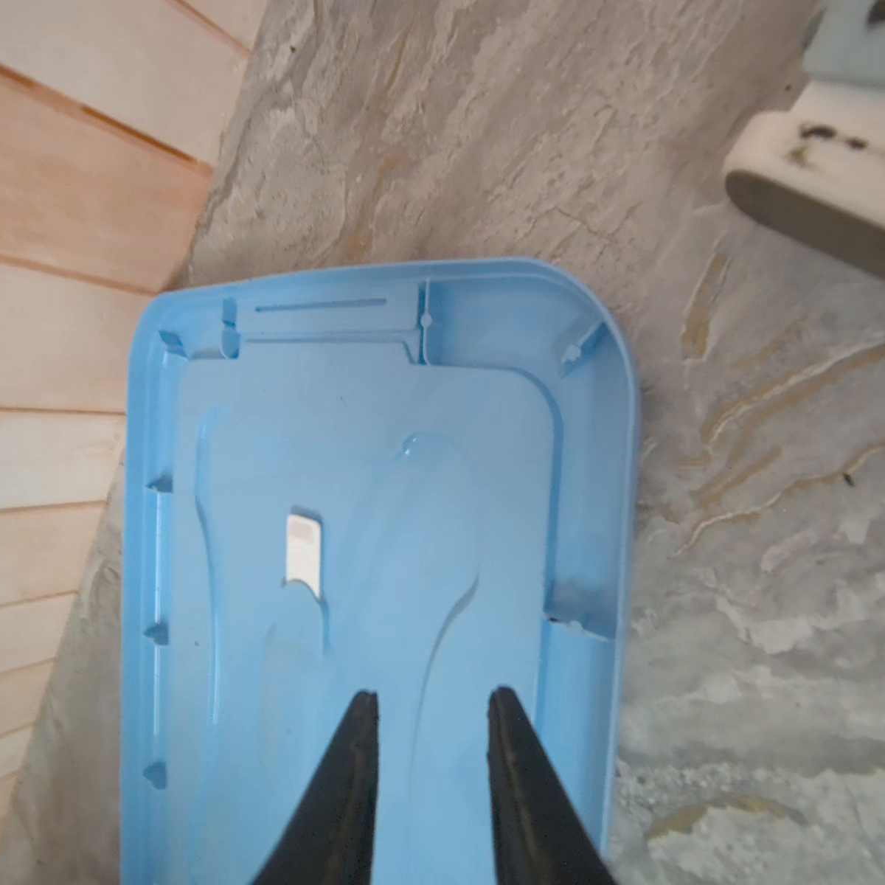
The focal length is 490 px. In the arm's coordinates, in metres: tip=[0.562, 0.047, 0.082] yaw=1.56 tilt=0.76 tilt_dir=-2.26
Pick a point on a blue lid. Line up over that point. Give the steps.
Blue lid: at (371, 498)
Going straight down, the gripper lands at: (549, 617)
Gap right in the picture ~ -0.066 m
Gap up in the picture ~ 0.027 m
Picture right, in the arm's axes = (cos(yaw), sin(yaw)) = (cos(1.56), sin(1.56)) = (0.011, 1.000)
Picture up, in the arm's axes = (-sin(yaw), cos(yaw)) = (-1.000, 0.011)
Move = gap right * picture right + gap up * picture up = -0.066 * (0.011, 1.000) + 0.027 * (-1.000, 0.011) = (-0.028, -0.066) m
New position = tip + move = (0.562, 0.047) + (-0.028, -0.066) = (0.534, -0.019) m
Distance to move = sqrt((-0.028)**2 + (-0.066)**2) = 0.072 m
Lined up before moving (within 0.02 m)? 0.072 >= 0.02, so no
